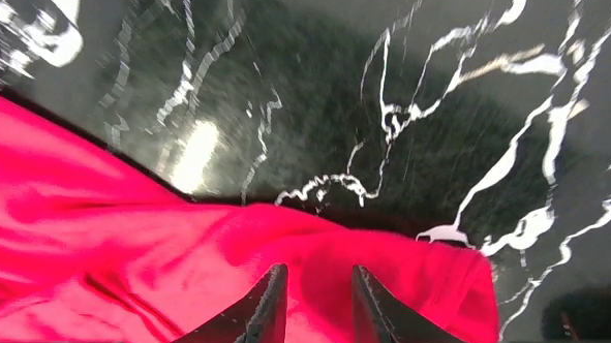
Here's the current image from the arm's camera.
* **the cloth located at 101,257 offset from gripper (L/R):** left 0.098 m
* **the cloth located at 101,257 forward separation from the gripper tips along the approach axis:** 0.024 m
